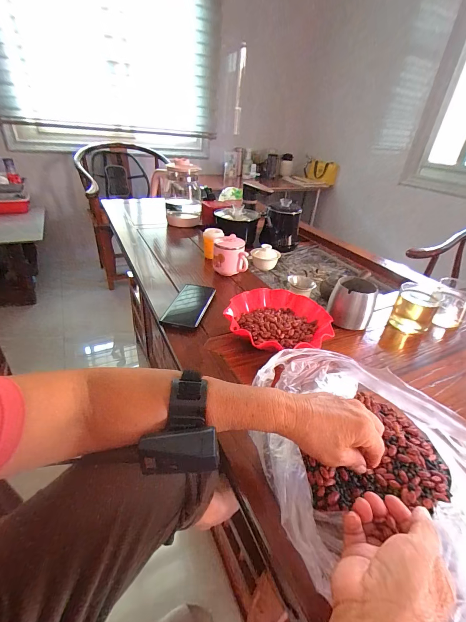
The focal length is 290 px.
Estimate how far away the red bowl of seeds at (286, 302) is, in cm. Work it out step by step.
Edge pixels: (224, 316), (331, 316)
Real size ≈ 20.2 cm
Size in pixels = 331 - 224 = 107 px
Distance from the camera = focal length · real size / size in pixels = 290 · 20.2 / 107 = 54.7 cm
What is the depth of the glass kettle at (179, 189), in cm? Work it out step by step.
Edge pixels: (176, 159), (176, 227)
Real size ≈ 24.9 cm
Size in pixels = 227 - 159 = 68 px
Distance from the camera = focal length · real size / size in pixels = 290 · 24.9 / 68 = 106.2 cm
